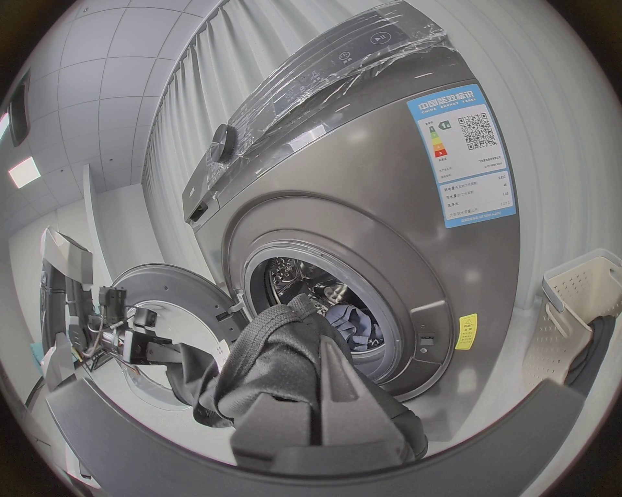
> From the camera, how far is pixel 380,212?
About 14.6 centimeters from the camera.
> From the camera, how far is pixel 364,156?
About 13.3 centimeters from the camera.
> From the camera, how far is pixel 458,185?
About 10.2 centimeters from the camera.
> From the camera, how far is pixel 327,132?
About 14.0 centimeters from the camera.
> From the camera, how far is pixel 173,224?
About 184.8 centimeters from the camera.
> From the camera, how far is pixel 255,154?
About 19.1 centimeters from the camera.
